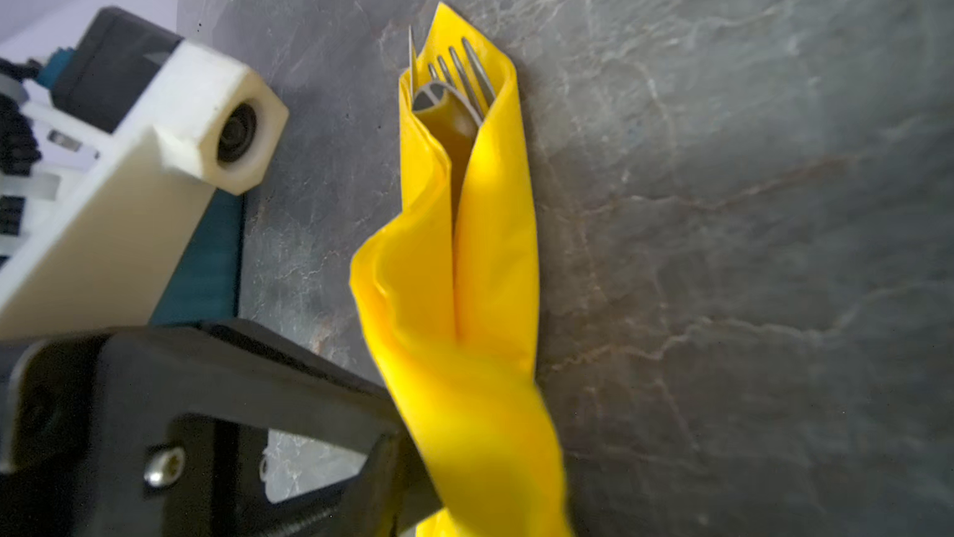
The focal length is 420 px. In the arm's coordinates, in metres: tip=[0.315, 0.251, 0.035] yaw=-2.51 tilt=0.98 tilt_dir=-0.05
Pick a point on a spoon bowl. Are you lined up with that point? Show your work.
Spoon bowl: at (445, 106)
Where the gripper would land if lowered vertically: (518, 426)
Gap right in the picture ~ -0.016 m
Gap up in the picture ~ 0.082 m
Picture right, in the arm's axes = (cos(yaw), sin(yaw)) = (cos(-2.51), sin(-2.51)) = (-0.807, -0.590)
Picture up, in the arm's axes = (-sin(yaw), cos(yaw)) = (0.590, -0.807)
Move = gap right * picture right + gap up * picture up = -0.016 * (-0.807, -0.590) + 0.082 * (0.590, -0.807) = (0.061, -0.057) m
Goal = tip + move = (0.315, 0.251) + (0.061, -0.057) = (0.376, 0.194) m
Length of the move = sqrt(0.061**2 + (-0.057)**2) = 0.083 m
Lined up (within 0.02 m)? 0.083 >= 0.02, so no
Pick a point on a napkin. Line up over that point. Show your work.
Napkin: at (492, 256)
Where the gripper would land if lowered vertically: (518, 426)
Gap right in the picture ~ 0.003 m
Gap up in the picture ~ 0.042 m
Picture right, in the arm's axes = (cos(yaw), sin(yaw)) = (cos(-2.51), sin(-2.51)) = (-0.807, -0.590)
Picture up, in the arm's axes = (-sin(yaw), cos(yaw)) = (0.590, -0.807)
Move = gap right * picture right + gap up * picture up = 0.003 * (-0.807, -0.590) + 0.042 * (0.590, -0.807) = (0.022, -0.036) m
Goal = tip + move = (0.315, 0.251) + (0.022, -0.036) = (0.337, 0.215) m
Length of the move = sqrt(0.022**2 + (-0.036)**2) = 0.042 m
Lined up before the move (within 0.02 m)? 0.042 >= 0.02, so no
